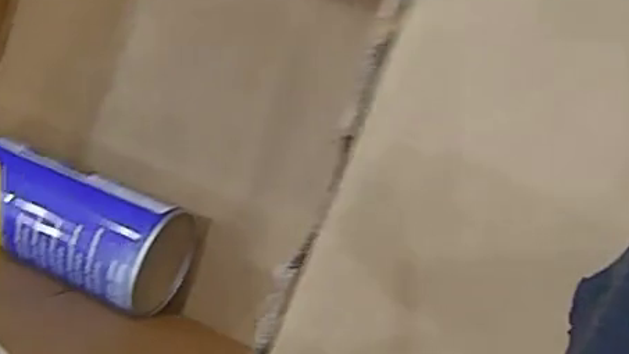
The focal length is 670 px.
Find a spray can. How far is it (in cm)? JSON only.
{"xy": [93, 232], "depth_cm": 36.4}
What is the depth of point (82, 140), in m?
0.44
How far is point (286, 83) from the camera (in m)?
0.39
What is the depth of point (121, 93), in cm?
42.7
